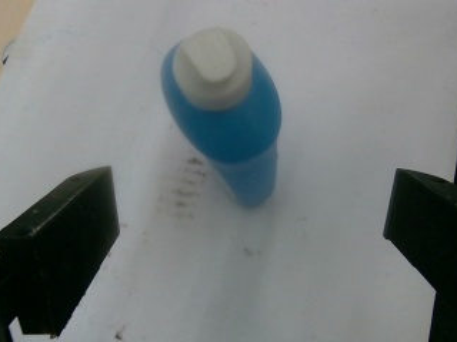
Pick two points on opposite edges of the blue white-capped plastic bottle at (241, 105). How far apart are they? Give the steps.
True span ≈ 4.6 cm
Edge pixels: (193, 143), (272, 83)
Span in the image = √((272 − 193)² + (143 − 83)²) = 99 px
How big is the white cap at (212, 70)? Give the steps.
True span ≈ 3.1 cm
Edge pixels: (212, 29), (212, 110)
Span in the image = 110 − 29 = 81 px
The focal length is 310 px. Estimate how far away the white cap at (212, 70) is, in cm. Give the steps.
Depth = focal length × true span ÷ span in the image = 310 × 3.1 ÷ 81 = 11.9 cm
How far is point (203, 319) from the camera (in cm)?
28.1
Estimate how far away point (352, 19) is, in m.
0.33
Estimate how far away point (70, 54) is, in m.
0.36
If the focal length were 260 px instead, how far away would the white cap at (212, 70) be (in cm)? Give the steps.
Depth = focal length × true span ÷ span in the image = 260 × 3.1 ÷ 81 = 10.0 cm
